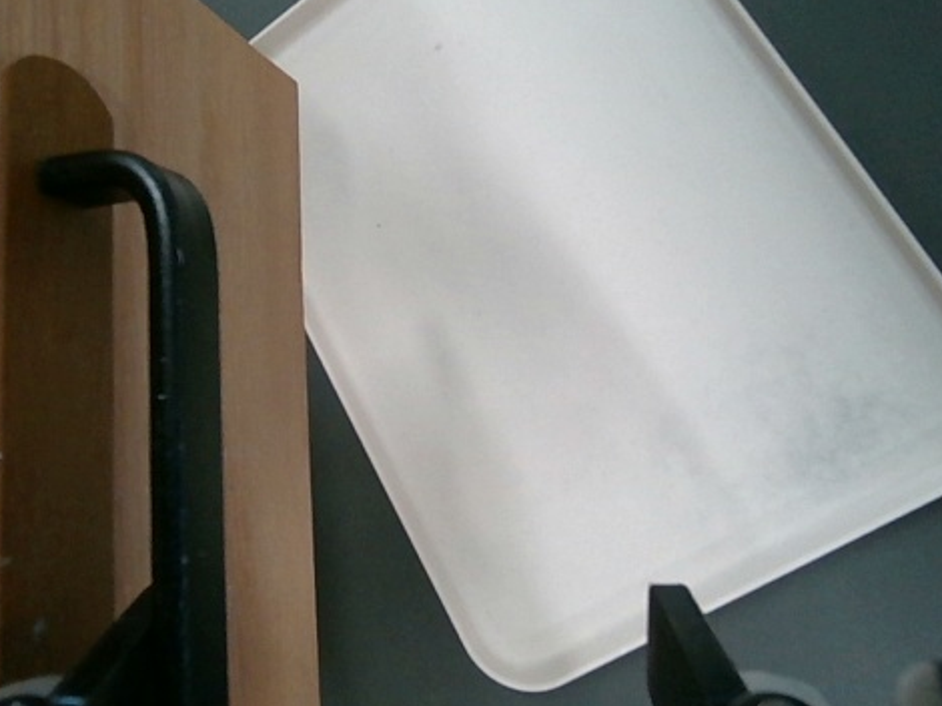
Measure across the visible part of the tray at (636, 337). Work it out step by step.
True size ≈ 27.4 cm
Edge pixels: (327, 367), (824, 119)
Size in the image = sqrt((824 - 327)^2 + (367 - 119)^2) = 555 px
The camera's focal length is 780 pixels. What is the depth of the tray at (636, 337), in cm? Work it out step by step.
Distance = focal length * true size / size in the image = 780 * 27.4 / 555 = 38.5 cm
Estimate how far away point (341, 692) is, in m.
0.408
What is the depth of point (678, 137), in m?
0.375
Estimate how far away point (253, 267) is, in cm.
22.9
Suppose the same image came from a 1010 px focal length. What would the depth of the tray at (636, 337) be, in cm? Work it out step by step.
Distance = focal length * true size / size in the image = 1010 * 27.4 / 555 = 49.9 cm
